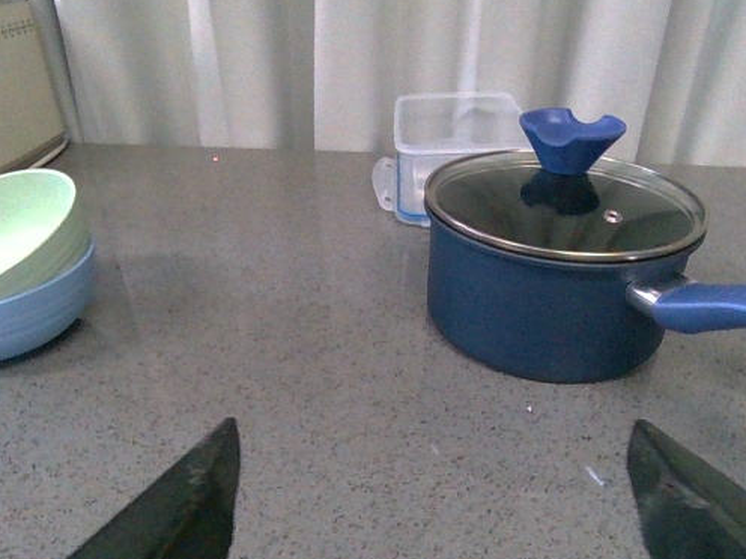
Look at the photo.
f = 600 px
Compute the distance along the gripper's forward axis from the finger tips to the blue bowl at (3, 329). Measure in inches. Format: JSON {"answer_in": 8.1}
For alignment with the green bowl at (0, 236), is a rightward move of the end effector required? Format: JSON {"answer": false}
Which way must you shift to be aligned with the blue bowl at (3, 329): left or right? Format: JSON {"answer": "left"}
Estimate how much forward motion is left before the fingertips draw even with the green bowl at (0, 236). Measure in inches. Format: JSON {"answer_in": 12.2}
